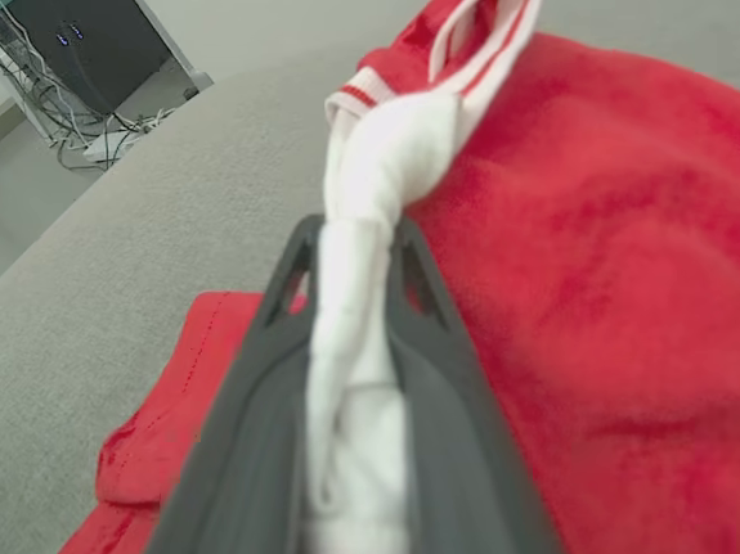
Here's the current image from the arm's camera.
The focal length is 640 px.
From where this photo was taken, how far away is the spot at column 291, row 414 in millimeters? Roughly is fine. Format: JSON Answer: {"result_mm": 74}
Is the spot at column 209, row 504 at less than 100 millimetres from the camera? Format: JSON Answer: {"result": true}
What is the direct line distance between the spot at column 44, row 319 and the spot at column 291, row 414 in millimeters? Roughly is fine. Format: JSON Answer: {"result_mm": 355}
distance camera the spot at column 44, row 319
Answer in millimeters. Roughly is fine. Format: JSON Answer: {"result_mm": 377}
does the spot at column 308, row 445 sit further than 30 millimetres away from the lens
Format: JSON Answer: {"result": true}
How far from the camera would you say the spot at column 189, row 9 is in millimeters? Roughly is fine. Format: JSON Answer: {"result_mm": 993}
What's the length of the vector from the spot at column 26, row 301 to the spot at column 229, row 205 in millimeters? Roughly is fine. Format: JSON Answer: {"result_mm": 159}
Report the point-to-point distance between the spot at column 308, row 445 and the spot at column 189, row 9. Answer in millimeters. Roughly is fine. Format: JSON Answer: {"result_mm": 1068}
